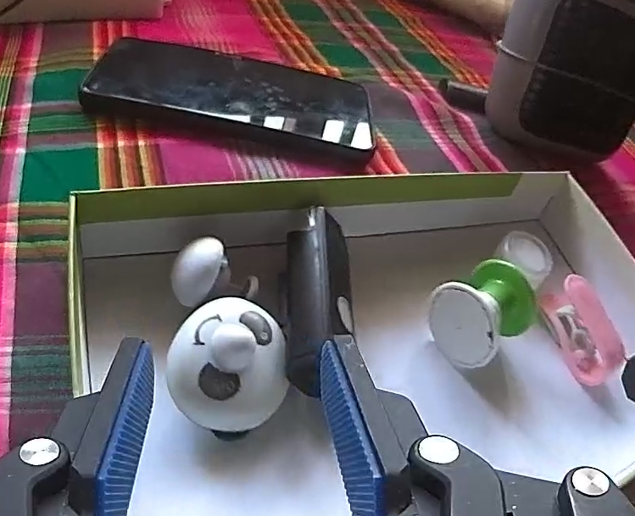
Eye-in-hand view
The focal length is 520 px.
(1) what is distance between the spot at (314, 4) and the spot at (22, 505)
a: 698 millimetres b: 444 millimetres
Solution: b
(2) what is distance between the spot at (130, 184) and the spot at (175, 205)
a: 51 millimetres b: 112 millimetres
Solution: a
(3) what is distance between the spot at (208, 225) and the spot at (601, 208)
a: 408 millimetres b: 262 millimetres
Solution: b
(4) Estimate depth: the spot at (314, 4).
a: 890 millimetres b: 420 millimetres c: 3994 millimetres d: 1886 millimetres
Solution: b
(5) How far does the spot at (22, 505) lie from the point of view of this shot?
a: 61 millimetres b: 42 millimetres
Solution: a
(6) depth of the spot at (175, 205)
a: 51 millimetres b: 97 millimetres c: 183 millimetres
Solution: c
